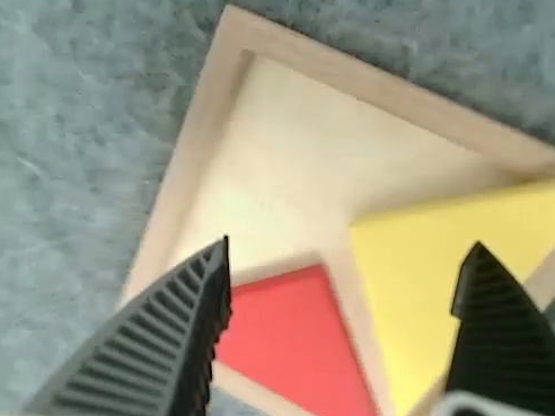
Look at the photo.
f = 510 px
Input: Is it the spot at [103, 377] or the tray seen at [206, 115] that's closer to the camera?
Output: the spot at [103, 377]
Input: How far into the scene is the spot at [181, 61], counting from the camera?
Output: 17.0 centimetres
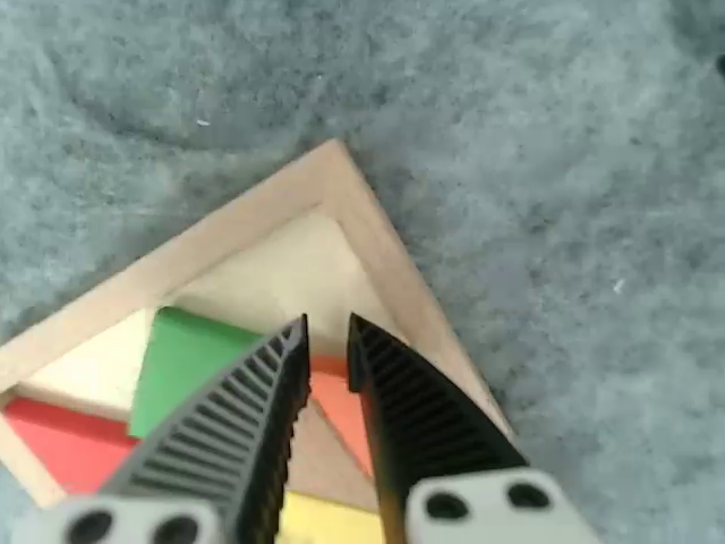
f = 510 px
Input: How far into the scene is the green square seen at [180, 351], counting from the camera?
Output: 12.6 centimetres
